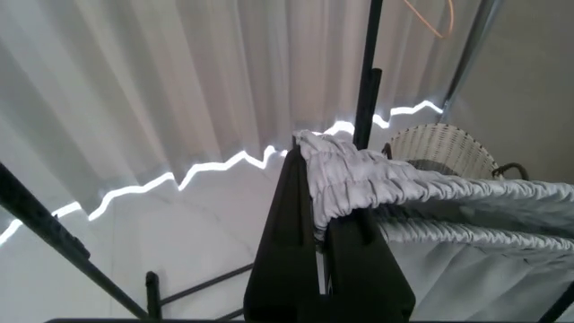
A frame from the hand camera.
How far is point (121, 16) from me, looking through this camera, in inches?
36.4 in

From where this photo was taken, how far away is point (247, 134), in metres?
1.390 m

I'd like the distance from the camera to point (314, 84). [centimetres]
138.7 cm

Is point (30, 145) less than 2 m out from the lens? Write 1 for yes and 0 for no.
1

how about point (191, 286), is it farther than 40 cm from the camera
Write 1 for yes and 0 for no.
1

